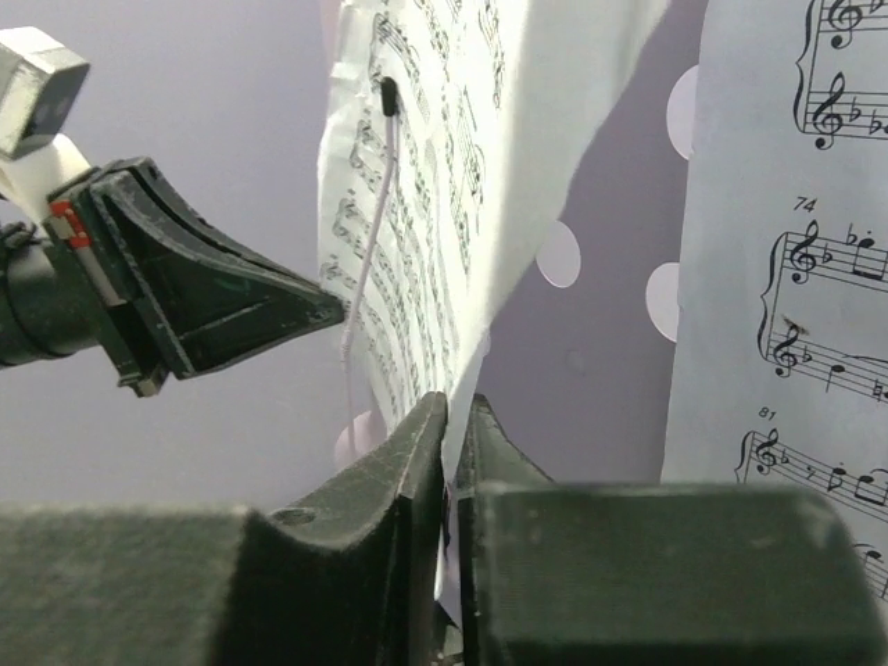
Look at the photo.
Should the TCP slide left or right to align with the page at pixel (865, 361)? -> My answer: right.
